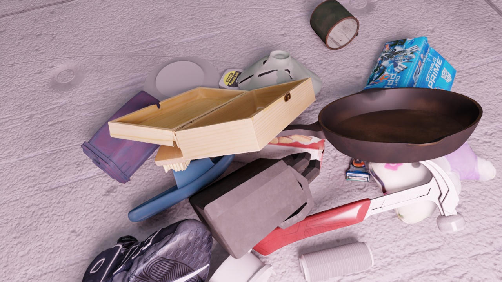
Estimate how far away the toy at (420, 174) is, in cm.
60.7
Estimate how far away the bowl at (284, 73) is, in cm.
73.5
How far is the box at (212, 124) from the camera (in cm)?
59.2
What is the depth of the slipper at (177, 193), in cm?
62.2
